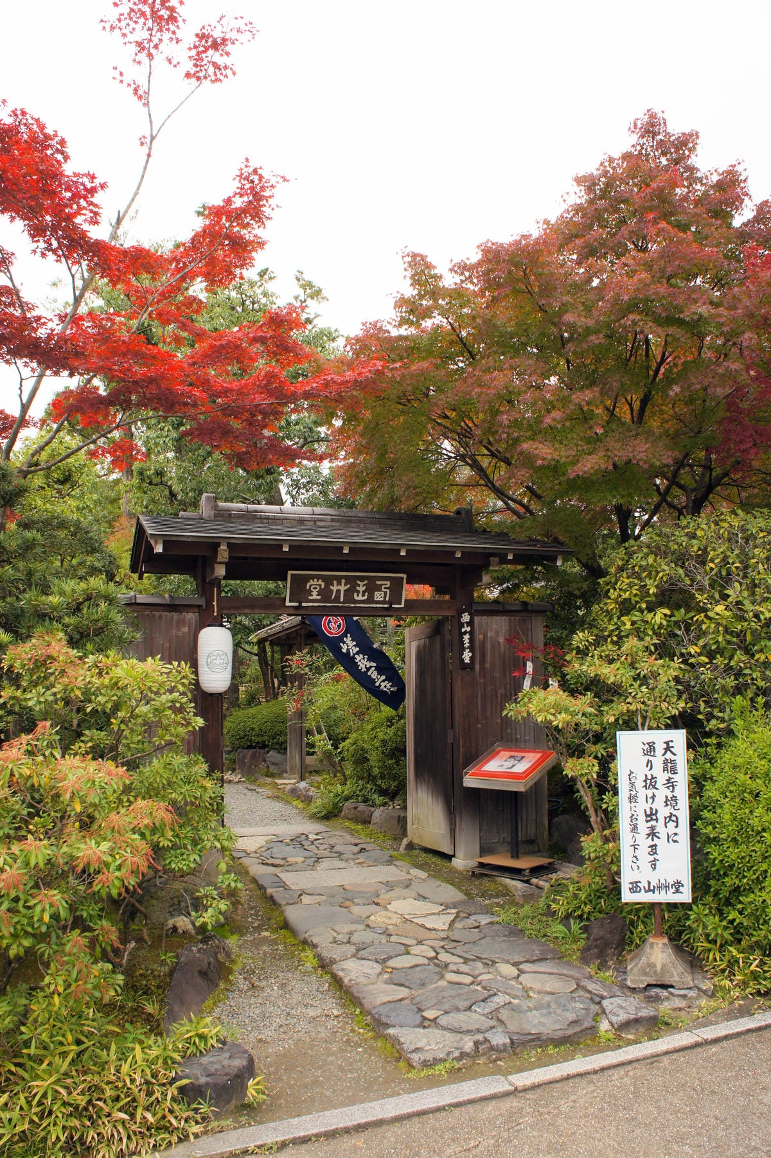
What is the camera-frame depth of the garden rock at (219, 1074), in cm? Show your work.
Opposite edges: (175, 1074), (254, 1074)
Physical size parallel to the image plane ≈ 30.3 cm
Size in pixels = 254 − 175 = 79 px
Focal length ≈ 870 px
Depth = focal length × physical size ÷ size in pixels = 870 × 30.3 ÷ 79 = 333.7 cm
